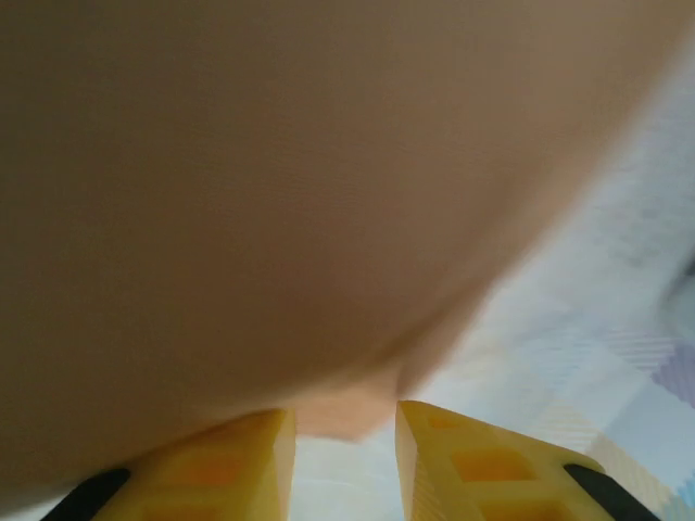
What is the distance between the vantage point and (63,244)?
0.060 metres

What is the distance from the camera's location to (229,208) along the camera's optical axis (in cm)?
7.0

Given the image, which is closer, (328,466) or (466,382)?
(328,466)

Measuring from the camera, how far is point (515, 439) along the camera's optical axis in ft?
0.231

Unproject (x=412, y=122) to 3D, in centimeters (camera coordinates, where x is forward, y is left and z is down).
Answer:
(8.2, -1.4, -2.7)

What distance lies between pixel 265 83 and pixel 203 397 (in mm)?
66

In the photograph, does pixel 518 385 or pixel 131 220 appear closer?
pixel 131 220

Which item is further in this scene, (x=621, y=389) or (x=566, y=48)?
(x=621, y=389)

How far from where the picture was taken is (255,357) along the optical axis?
0.094 metres

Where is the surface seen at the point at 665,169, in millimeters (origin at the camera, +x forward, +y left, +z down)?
(162, -124, -35)

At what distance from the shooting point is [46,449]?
0.077 meters

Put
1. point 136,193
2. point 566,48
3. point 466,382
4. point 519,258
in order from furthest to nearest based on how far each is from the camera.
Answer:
1. point 466,382
2. point 519,258
3. point 566,48
4. point 136,193

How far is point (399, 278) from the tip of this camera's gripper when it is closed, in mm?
36

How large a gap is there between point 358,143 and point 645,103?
0.344 ft

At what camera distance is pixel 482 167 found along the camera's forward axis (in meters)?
0.101

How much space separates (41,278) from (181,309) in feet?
0.073

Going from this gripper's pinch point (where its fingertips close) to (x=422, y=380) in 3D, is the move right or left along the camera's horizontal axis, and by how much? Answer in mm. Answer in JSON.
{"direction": "right", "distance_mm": 27}

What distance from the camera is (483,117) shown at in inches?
3.64

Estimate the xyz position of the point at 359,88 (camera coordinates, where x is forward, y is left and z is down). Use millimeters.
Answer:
(72, -3, -29)

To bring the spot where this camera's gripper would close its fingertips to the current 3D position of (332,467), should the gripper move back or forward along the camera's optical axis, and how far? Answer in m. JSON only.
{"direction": "forward", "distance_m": 0.052}

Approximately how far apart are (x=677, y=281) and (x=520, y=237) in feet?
0.690

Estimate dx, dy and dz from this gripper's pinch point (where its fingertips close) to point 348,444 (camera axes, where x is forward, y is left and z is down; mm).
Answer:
(49, -1, 26)

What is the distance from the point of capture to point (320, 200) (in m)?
0.080

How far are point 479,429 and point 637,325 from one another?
263mm

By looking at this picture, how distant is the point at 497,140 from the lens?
99 mm

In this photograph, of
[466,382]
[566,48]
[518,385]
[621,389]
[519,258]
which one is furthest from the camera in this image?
[621,389]
